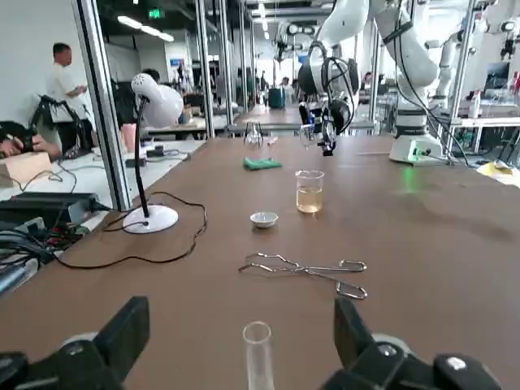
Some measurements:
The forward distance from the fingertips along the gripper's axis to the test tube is 6.5 in.
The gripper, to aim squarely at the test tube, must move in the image down.
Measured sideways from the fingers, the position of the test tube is 0.2 in right.
